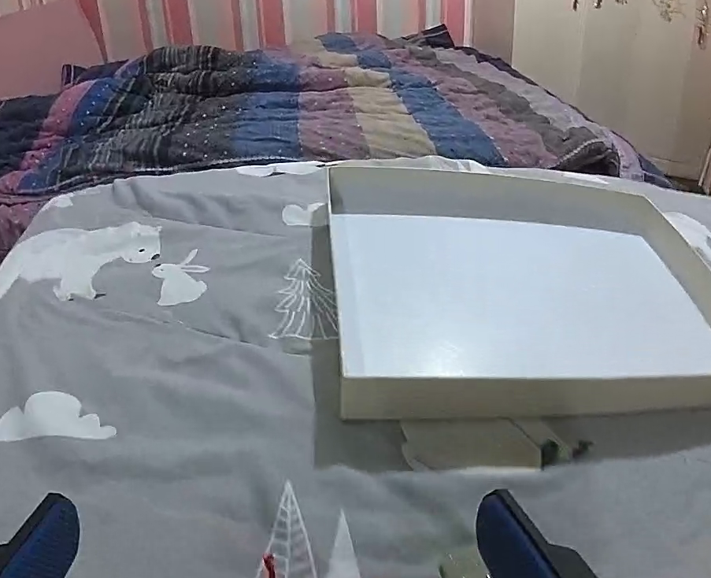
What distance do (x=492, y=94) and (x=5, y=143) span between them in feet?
5.328

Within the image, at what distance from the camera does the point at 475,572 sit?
18.1cm

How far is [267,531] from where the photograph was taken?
0.193 m

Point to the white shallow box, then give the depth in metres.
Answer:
(526, 292), 0.347 metres

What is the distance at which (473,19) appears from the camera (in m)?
2.572

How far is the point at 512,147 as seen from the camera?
3.873 ft

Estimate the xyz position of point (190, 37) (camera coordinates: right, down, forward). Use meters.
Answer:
(-0.895, -1.527, 2.497)

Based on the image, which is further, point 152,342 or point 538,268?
point 538,268

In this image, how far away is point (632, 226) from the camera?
44.1cm

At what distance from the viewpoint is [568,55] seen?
2.206 meters

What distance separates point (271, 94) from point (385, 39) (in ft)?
4.069

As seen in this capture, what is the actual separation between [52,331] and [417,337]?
24.4 cm

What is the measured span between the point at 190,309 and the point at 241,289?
38 mm

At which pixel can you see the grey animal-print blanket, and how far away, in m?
(149, 427), 0.230 m

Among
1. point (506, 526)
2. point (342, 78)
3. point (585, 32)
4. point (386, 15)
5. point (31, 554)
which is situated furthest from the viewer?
point (386, 15)

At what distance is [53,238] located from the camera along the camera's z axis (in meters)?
0.381

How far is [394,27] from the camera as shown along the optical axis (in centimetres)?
263.9

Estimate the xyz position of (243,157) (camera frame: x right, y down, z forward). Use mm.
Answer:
(-254, -318, 1109)

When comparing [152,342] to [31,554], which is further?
[152,342]
